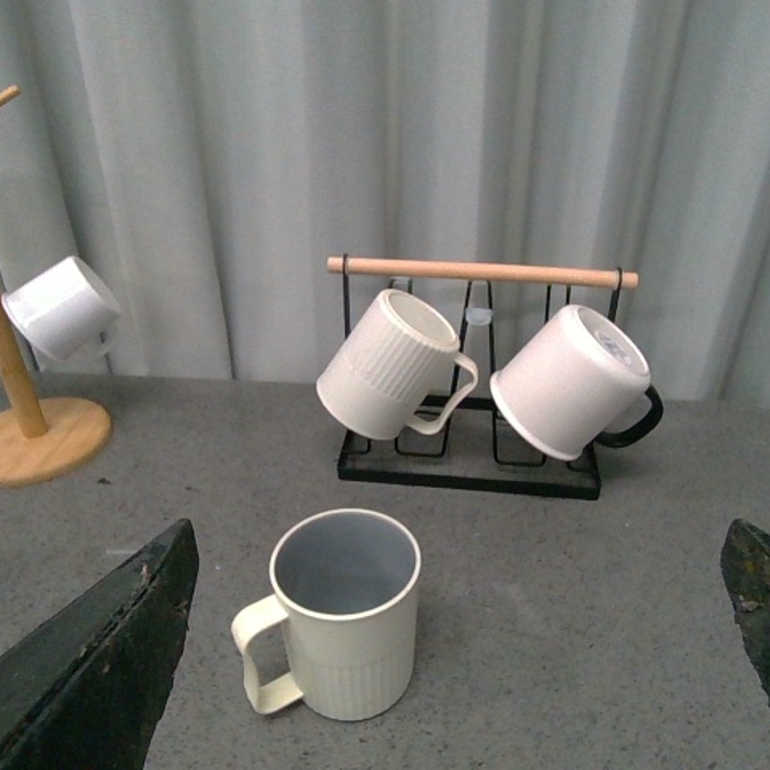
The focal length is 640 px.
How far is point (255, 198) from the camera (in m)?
0.61
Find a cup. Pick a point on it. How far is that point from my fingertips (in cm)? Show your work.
Where the fingertips would meet: pixel (444, 536), depth ≈ 10.0 cm
Cup: pixel (345, 568), depth ≈ 41.0 cm
Forward = object depth - fingertip depth = 41.0 - 10.0 = 31.0 cm
Right of the fingertips ≈ -3.9 cm
Down from the fingertips ≈ 9.0 cm
Straight-line distance = √(forward² + right² + down²) = √(31.0² + (-3.9)² + 9.0²) = 32.5 cm
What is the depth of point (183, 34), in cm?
53.8
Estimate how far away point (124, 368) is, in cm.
72.2
